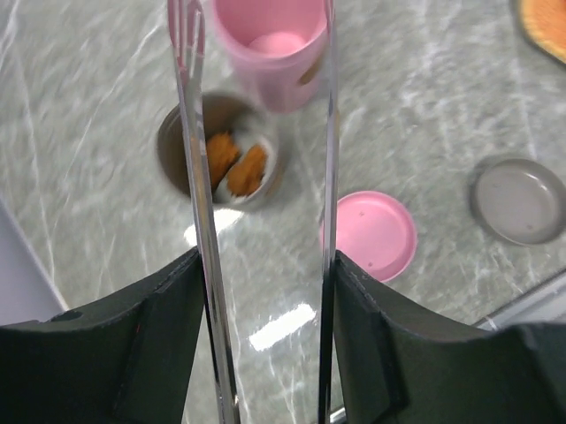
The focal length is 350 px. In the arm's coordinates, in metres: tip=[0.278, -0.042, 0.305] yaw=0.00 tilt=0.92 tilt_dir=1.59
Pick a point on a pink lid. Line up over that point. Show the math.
Pink lid: at (376, 230)
Spot straight below the gripper: (286, 237)
Error right in the picture ~ 0.113 m
Error up in the picture ~ 0.011 m
Picture right, in the arm's axes = (cos(yaw), sin(yaw)) = (cos(0.00), sin(0.00)) = (1.000, 0.000)
Picture up, in the arm's axes = (-sin(yaw), cos(yaw)) = (0.000, 1.000)
Move = error right * picture right + error up * picture up = 0.113 * (1.000, 0.000) + 0.011 * (0.000, 1.000) = (0.113, 0.011) m
Target = tip + move = (0.278, -0.042) + (0.113, 0.011) = (0.391, -0.031) m
Length of the move = sqrt(0.113**2 + 0.011**2) = 0.114 m
Lined up already (within 0.02 m)? 0.114 >= 0.02, so no
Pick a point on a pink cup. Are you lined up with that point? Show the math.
Pink cup: at (274, 39)
Spot straight below the gripper: (286, 237)
Error right in the picture ~ -0.016 m
Error up in the picture ~ 0.257 m
Picture right, in the arm's axes = (cos(yaw), sin(yaw)) = (cos(0.00), sin(0.00)) = (1.000, 0.000)
Picture up, in the arm's axes = (-sin(yaw), cos(yaw)) = (0.000, 1.000)
Move = error right * picture right + error up * picture up = -0.016 * (1.000, 0.000) + 0.257 * (0.000, 1.000) = (-0.016, 0.257) m
Target = tip + move = (0.278, -0.042) + (-0.016, 0.257) = (0.262, 0.215) m
Length of the move = sqrt((-0.016)**2 + 0.257**2) = 0.257 m
Lined up (within 0.02 m)? 0.257 >= 0.02, so no
